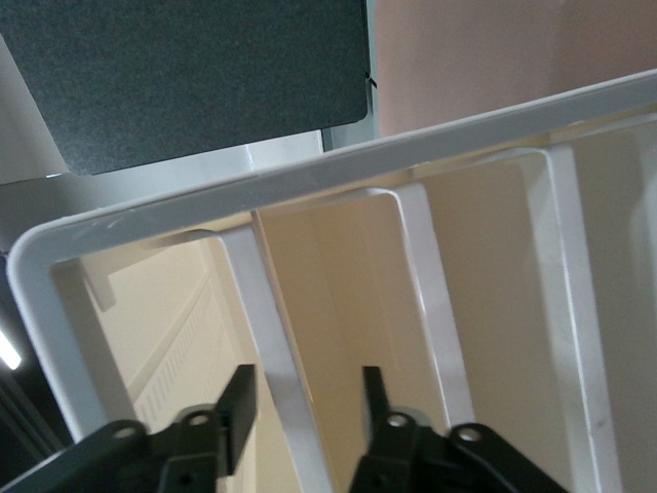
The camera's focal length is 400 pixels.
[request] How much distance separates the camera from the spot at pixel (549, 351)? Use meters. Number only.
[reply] 0.20
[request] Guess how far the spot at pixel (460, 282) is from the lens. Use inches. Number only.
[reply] 8
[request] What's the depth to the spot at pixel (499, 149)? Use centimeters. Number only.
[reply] 16
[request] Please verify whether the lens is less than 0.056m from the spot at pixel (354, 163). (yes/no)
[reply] No.
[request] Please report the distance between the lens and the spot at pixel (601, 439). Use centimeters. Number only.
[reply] 18
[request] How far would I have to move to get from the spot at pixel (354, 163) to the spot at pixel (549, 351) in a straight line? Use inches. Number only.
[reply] 6
